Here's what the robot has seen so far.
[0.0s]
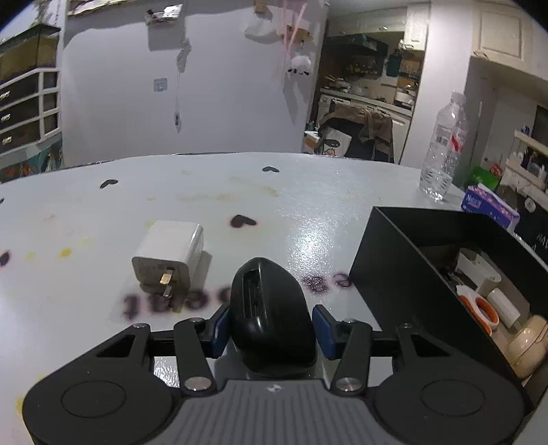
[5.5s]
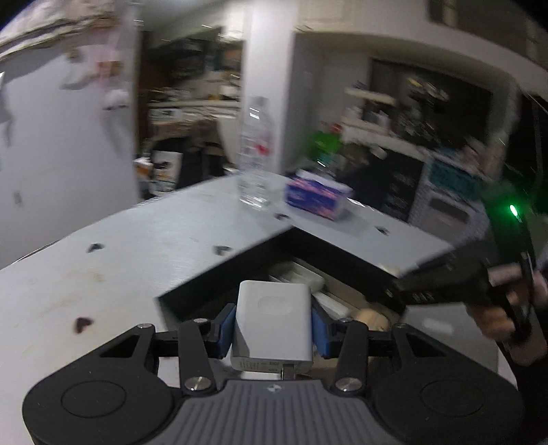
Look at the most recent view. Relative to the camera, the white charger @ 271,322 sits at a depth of 13.0 cm.
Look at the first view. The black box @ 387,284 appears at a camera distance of 16.5 cm.
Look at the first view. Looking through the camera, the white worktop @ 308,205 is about 31.3 cm away.
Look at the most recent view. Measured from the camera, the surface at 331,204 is 48.1 cm away.
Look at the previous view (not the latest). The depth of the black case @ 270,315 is 11.9 cm.
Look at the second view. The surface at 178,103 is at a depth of 221.5 cm.
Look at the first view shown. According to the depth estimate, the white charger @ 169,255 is 16.7 cm from the camera.
